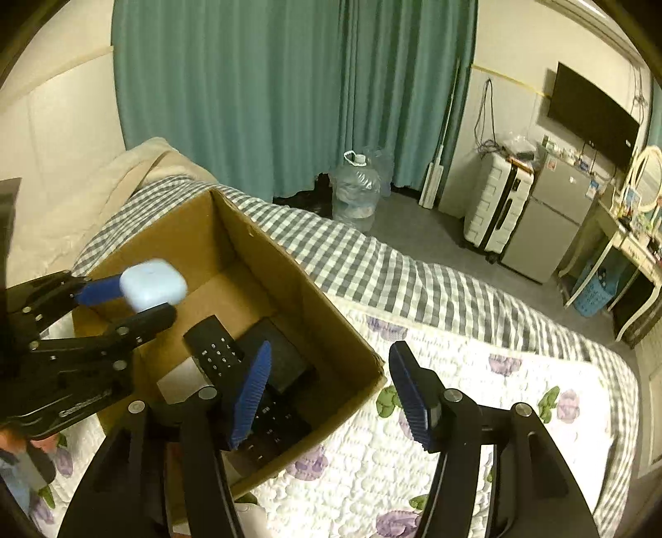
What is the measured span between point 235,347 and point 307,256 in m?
0.140

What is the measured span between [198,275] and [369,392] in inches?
8.98

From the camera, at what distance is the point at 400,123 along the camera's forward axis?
5.236 ft

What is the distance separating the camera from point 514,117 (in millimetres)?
1062

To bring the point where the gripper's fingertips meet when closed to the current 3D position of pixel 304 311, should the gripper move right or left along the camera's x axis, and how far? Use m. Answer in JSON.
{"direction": "left", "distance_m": 0.022}

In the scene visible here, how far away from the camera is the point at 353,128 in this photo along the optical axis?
1766 mm

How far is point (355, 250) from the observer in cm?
32.8

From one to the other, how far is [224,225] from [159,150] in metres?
0.574

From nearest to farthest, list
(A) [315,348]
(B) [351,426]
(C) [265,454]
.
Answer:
(C) [265,454], (B) [351,426], (A) [315,348]

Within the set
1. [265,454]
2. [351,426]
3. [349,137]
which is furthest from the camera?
[349,137]

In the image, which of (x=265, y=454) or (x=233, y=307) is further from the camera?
(x=233, y=307)

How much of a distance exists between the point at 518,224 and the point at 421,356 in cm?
142.2

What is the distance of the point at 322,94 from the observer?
1.419 meters

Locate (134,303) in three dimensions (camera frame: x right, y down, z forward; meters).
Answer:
(-0.137, 0.018, 0.139)

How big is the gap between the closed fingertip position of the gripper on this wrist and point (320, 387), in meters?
0.108

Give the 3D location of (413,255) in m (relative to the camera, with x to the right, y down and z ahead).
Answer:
(0.487, -0.134, 1.443)

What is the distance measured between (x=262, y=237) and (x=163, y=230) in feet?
0.356

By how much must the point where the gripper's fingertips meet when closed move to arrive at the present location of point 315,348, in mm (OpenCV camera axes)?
(-15, 30, 107)

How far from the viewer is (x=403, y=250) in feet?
4.848

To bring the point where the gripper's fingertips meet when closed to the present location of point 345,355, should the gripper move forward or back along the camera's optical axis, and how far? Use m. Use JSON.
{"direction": "forward", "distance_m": 0.046}

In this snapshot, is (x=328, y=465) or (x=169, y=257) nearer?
(x=328, y=465)

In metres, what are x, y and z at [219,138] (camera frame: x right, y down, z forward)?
(-0.524, -0.660, 0.993)

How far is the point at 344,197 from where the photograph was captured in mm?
1378

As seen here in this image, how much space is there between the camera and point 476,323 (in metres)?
0.256

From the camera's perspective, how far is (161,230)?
196mm

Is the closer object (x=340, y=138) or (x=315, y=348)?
(x=315, y=348)

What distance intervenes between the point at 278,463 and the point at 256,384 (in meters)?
0.063
